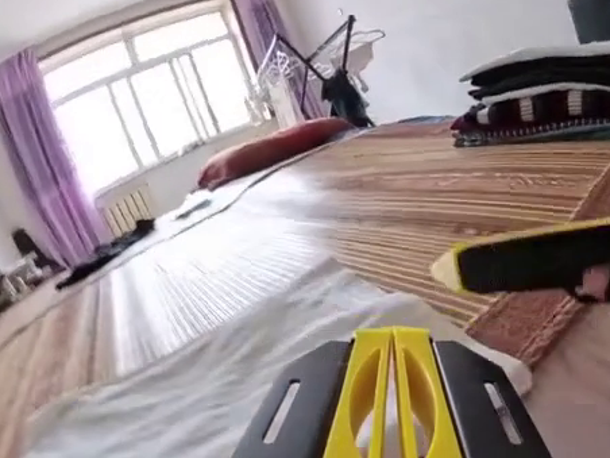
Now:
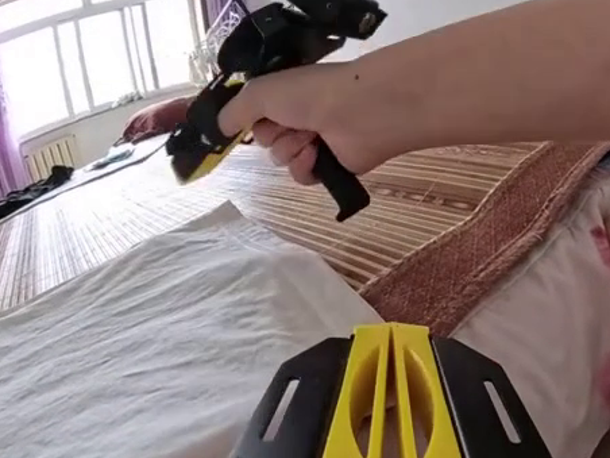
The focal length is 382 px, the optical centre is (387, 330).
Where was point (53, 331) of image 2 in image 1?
[195, 388]
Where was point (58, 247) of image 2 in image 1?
[169, 303]
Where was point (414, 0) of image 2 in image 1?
[452, 10]
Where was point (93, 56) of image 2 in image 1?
[151, 109]
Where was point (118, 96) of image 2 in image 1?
[182, 144]
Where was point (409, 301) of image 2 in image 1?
[511, 341]
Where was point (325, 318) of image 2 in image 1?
hidden
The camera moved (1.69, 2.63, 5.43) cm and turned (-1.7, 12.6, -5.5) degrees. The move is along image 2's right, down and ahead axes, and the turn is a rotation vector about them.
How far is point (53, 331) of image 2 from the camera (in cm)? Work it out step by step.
In image 1: (195, 388)
Lens distortion: too large to triangulate
Depth: about 26.9 cm
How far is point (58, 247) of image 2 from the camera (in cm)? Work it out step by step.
In image 1: (169, 303)
Lens distortion: too large to triangulate
Depth: about 50.4 cm
